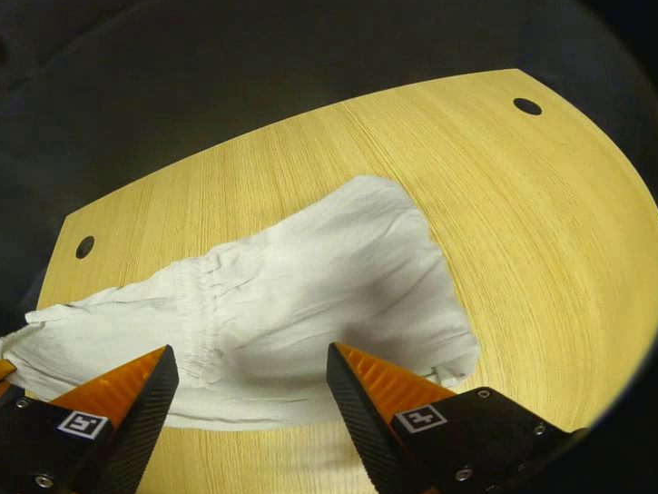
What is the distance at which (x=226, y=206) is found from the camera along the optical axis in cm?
39.2

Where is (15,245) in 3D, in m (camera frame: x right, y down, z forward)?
(-0.721, 0.015, 0.385)

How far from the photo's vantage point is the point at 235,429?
214 mm

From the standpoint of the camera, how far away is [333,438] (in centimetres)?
21.3

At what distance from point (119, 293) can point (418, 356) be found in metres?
0.36

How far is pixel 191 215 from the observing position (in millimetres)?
393

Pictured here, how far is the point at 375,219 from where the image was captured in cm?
26.4

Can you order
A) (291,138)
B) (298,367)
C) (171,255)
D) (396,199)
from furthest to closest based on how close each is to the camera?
(291,138)
(171,255)
(396,199)
(298,367)

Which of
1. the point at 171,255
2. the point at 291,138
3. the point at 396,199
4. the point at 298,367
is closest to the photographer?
the point at 298,367

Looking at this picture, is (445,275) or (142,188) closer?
(445,275)

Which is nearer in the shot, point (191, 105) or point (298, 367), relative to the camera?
point (298, 367)

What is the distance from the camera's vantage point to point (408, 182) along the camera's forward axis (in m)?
0.35

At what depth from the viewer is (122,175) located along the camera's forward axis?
43.3 centimetres

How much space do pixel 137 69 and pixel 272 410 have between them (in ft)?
1.59

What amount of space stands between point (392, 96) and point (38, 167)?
67.0 centimetres

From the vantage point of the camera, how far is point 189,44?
0.849 feet

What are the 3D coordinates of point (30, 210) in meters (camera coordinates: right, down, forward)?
(-0.628, -0.080, 0.371)

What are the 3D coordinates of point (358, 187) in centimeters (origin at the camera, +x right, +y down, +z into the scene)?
(3.3, -6.8, 29.4)

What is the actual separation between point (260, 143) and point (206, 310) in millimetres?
328

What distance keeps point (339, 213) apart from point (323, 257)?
0.05 metres

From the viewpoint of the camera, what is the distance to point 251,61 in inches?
12.61

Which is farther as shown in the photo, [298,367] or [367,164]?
[367,164]

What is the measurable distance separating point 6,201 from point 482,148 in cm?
88.9
